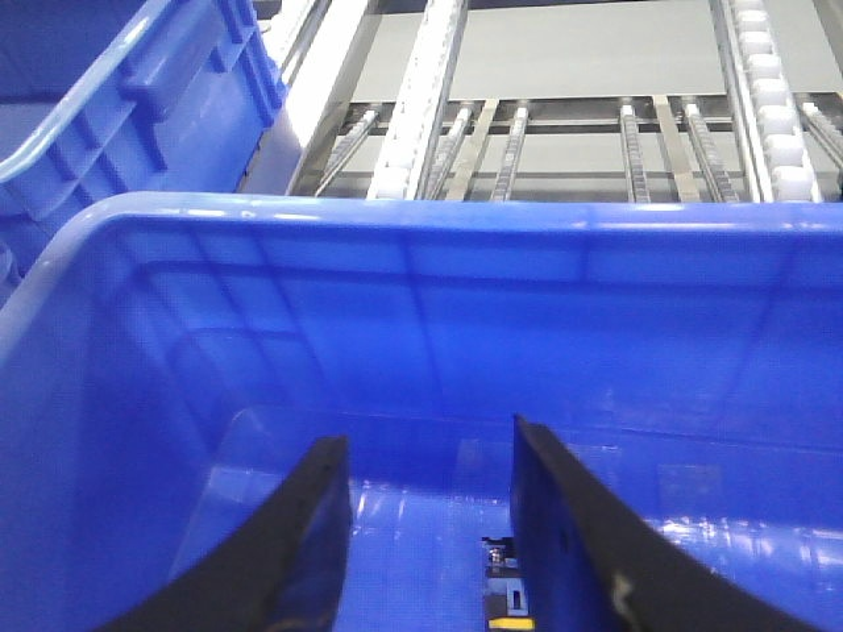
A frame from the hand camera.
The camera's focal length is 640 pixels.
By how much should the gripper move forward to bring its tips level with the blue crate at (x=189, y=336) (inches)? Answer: 7.9 inches.
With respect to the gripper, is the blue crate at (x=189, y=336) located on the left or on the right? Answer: Left.
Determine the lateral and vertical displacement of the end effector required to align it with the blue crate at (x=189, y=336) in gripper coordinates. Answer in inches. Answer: Left: 4.6 inches / down: 2.3 inches.
